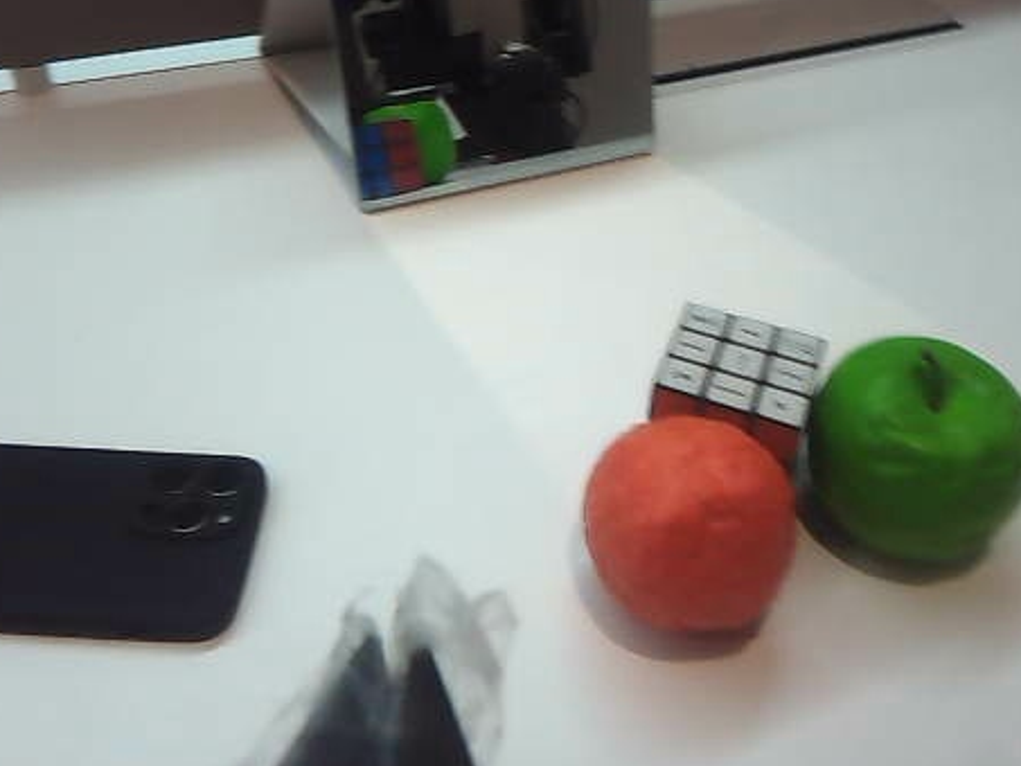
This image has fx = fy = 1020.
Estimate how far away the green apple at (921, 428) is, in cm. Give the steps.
Actual size ≈ 8.2 cm
Opposite edges: (921, 339), (921, 562)
Apparent size = 562 - 339 = 223 px
Depth = focal length * actual size / apparent size = 1020 * 8.2 / 223 = 37.5 cm
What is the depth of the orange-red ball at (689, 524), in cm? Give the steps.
Actual size ≈ 6.9 cm
Opposite edges: (689, 417), (689, 629)
Apparent size = 629 - 417 = 212 px
Depth = focal length * actual size / apparent size = 1020 * 6.9 / 212 = 33.2 cm
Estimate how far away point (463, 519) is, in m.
0.41
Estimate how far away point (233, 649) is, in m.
0.36
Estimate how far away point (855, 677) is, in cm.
35.8
